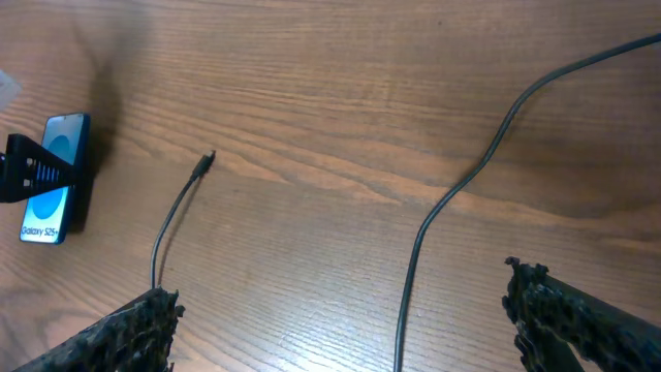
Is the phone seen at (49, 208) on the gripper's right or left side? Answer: Left.
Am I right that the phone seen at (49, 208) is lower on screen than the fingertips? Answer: No.
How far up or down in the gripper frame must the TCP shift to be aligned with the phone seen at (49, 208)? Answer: 107 mm down.
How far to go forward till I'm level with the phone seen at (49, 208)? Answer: About 253 mm.
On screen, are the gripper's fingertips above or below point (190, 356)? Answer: Above.
